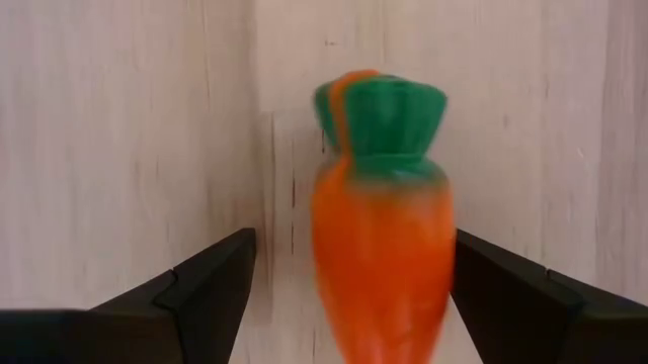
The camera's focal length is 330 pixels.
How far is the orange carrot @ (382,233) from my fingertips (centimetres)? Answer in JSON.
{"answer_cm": 3.5}

